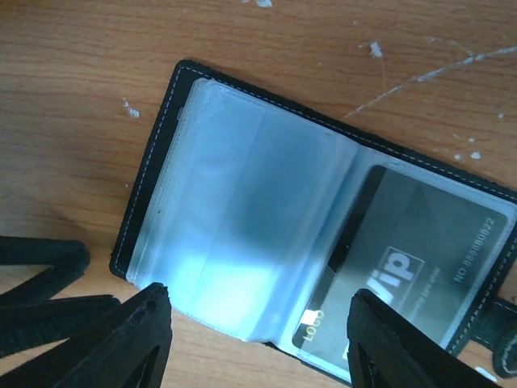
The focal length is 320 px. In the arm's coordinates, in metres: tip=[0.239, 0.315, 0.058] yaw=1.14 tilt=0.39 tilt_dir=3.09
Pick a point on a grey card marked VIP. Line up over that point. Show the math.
Grey card marked VIP: pixel (420, 258)
Going straight down, the gripper lands at: (275, 262)
Error right in the picture ≈ 0.056 m
Error up in the picture ≈ 0.003 m
Picture right, in the arm's axes = (cos(yaw), sin(yaw)) = (cos(1.14), sin(1.14)) = (0.418, 0.909)
Picture up, in the arm's axes = (-sin(yaw), cos(yaw)) = (-0.909, 0.418)
Move = error right × picture right + error up × picture up = 0.056 × (0.418, 0.909) + 0.003 × (-0.909, 0.418) = (0.021, 0.052) m
Goal = tip + move = (0.239, 0.315) + (0.021, 0.052) = (0.260, 0.367) m
Distance to move = √(0.021² + 0.052²) = 0.056 m
Already lined up (within 0.02 m)? 0.056 ≥ 0.02, so no
